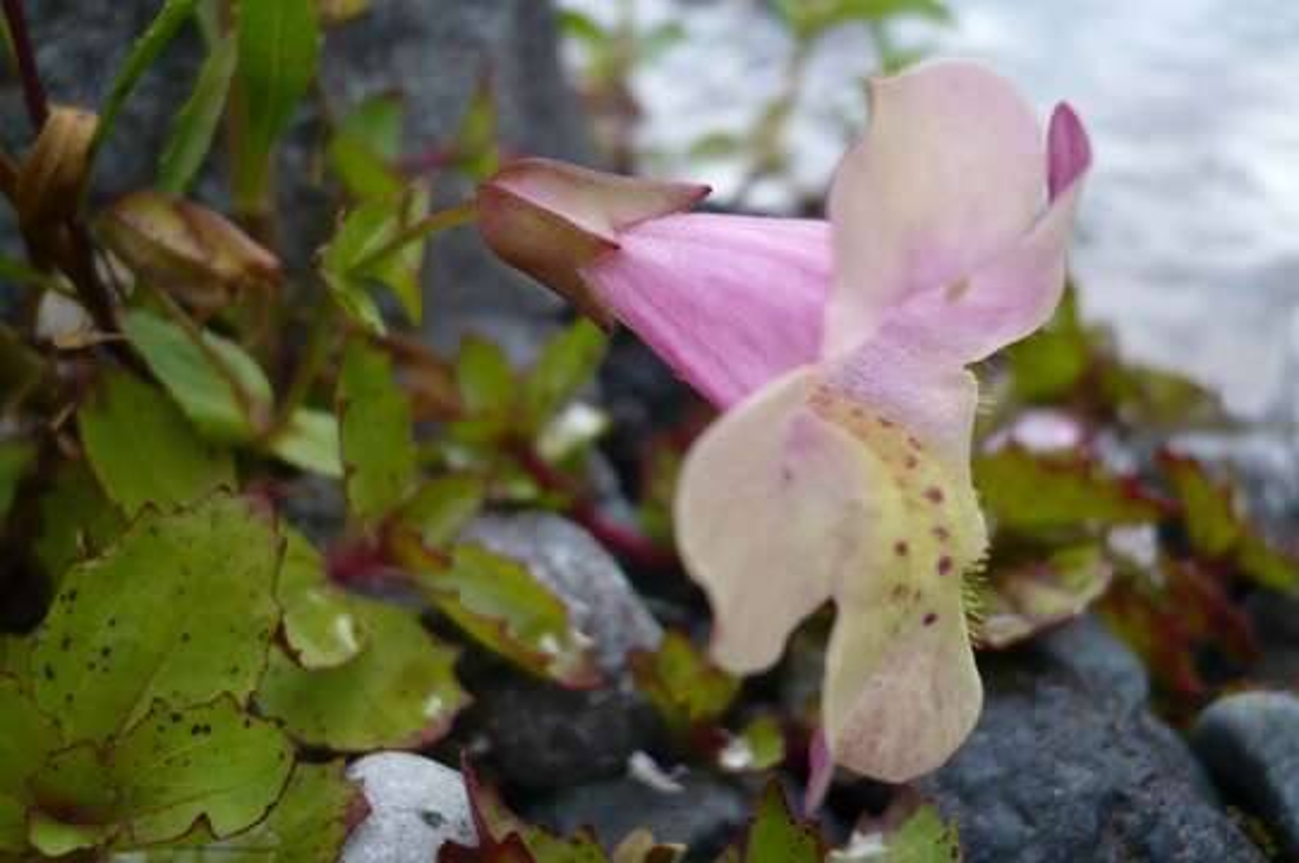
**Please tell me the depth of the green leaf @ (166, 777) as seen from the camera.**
Roughly 119 mm from the viewpoint.

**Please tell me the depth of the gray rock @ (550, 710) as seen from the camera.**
Roughly 145 mm from the viewpoint.

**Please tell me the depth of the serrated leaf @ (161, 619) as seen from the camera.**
Roughly 124 mm from the viewpoint.

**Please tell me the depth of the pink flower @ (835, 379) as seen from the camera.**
Roughly 114 mm from the viewpoint.

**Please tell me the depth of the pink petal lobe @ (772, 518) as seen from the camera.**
Roughly 101 mm from the viewpoint.

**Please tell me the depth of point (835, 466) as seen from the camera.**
Roughly 106 mm from the viewpoint.

